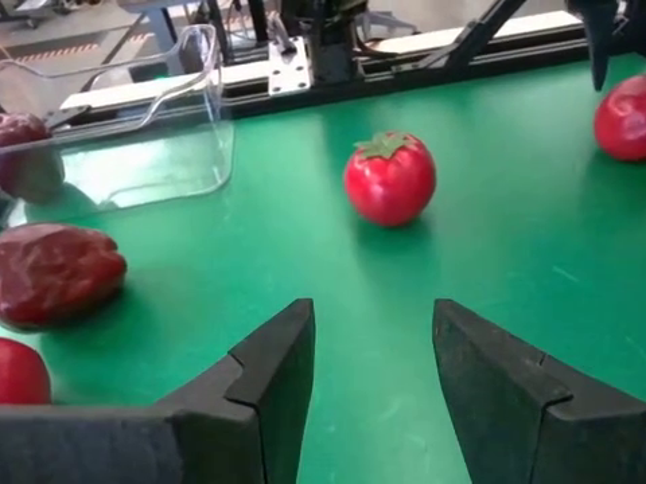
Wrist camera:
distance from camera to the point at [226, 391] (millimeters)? Approximately 62 mm.
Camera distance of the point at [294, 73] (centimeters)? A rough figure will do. Maybe 55 cm.
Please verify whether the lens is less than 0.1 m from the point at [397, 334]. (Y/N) N
